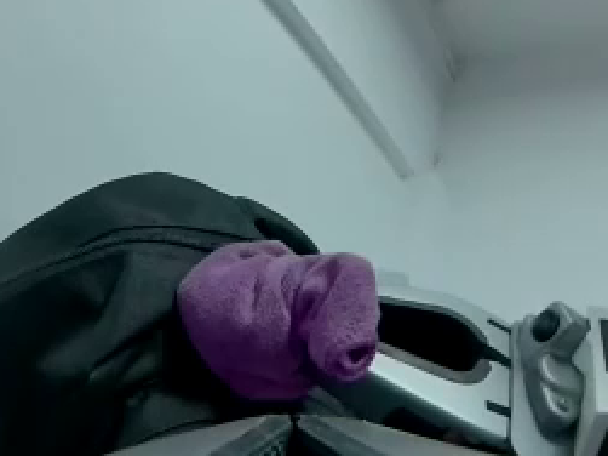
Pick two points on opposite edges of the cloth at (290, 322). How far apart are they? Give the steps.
Actual size ≈ 8.1 cm
Edge pixels: (182, 322), (379, 322)
Apparent size = 379 - 182 = 197 px
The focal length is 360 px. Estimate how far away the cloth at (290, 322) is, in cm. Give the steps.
Distance from the camera = focal length * actual size / apparent size = 360 * 8.1 / 197 = 14.8 cm
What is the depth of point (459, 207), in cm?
165.1
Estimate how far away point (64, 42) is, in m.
0.621
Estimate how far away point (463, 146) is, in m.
1.769
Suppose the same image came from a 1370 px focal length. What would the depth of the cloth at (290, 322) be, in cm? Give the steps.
Distance from the camera = focal length * actual size / apparent size = 1370 * 8.1 / 197 = 56.3 cm
